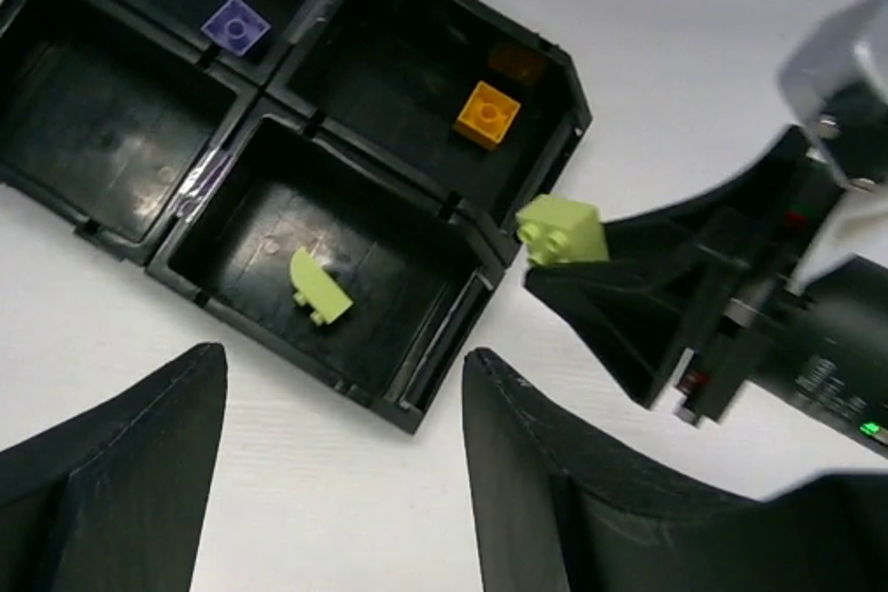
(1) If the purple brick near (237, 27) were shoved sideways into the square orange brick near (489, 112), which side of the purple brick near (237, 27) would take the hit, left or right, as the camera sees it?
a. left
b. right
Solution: b
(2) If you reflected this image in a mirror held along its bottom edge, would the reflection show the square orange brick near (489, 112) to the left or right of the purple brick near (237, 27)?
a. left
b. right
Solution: b
